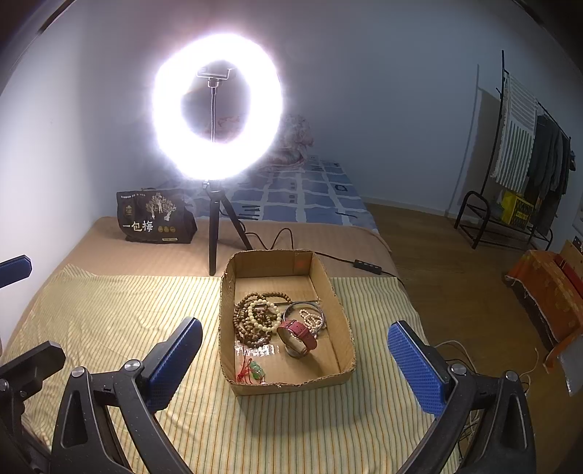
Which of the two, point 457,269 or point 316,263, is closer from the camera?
point 316,263

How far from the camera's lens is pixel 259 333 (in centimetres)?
34.2

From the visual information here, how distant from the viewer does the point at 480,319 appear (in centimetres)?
77.7

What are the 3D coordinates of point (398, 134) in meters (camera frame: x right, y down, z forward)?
(0.819, -0.922, 1.427)

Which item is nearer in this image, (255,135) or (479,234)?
(255,135)

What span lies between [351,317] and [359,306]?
0.033m

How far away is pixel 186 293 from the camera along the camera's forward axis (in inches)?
16.06

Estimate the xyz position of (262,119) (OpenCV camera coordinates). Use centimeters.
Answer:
(-4.8, -21.1, 30.5)

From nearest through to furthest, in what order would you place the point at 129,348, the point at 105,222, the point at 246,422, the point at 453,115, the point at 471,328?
the point at 246,422, the point at 129,348, the point at 105,222, the point at 471,328, the point at 453,115

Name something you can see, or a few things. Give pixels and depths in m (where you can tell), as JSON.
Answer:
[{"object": "black printed bag", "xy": [153, 221], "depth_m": 0.512}, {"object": "striped yellow cloth", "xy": [109, 309], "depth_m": 0.340}, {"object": "red-strap watch", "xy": [298, 334], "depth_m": 0.287}, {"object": "shallow cardboard box", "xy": [342, 324], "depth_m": 0.320}, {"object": "black tripod", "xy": [214, 233], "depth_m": 0.456}, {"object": "pearl bracelet", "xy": [313, 319]}]

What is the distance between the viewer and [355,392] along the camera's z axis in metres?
0.275

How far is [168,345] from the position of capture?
3.18 inches

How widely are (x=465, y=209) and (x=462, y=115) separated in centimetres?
90.0

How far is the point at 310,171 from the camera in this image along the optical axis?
124.0 cm

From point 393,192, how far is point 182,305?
5.949ft

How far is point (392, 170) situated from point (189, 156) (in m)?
1.664

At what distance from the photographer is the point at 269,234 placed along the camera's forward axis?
610mm

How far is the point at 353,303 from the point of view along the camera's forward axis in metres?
0.418
